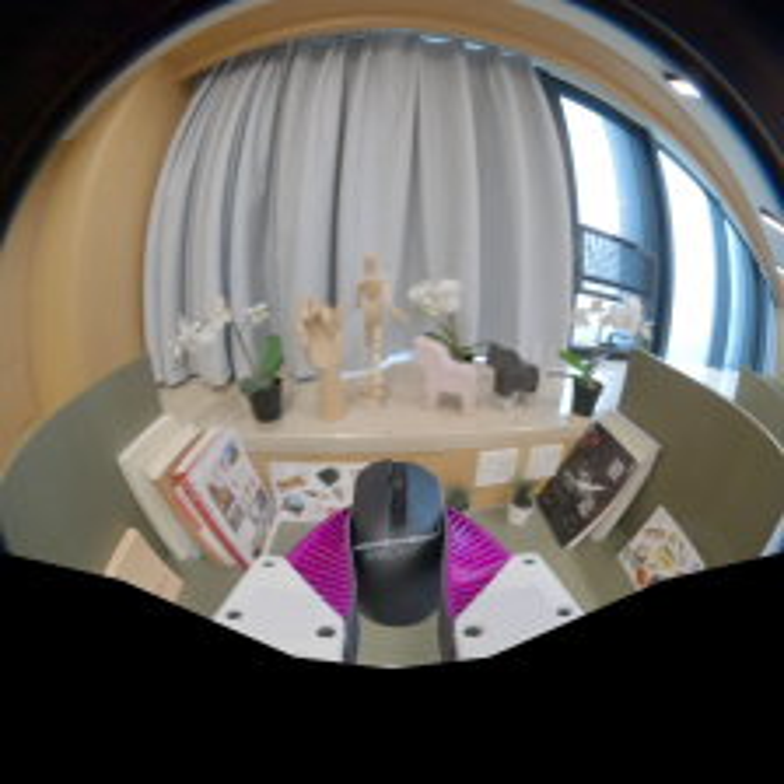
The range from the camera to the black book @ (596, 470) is 50.9 cm.
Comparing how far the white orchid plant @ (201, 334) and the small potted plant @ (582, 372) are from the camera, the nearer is the white orchid plant.
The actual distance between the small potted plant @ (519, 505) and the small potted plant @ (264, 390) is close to 58.0 cm.
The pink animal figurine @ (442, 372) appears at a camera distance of 60.9 cm.
